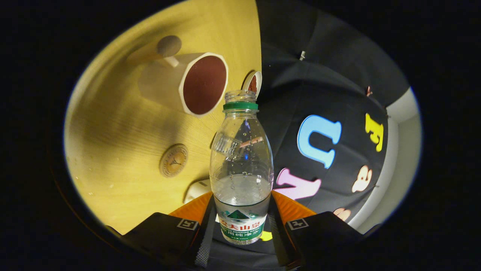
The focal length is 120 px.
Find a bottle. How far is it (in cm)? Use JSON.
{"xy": [241, 170], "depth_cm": 9.7}
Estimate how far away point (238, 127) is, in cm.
10.0
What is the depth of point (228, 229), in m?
0.103
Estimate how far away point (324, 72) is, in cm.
66.9
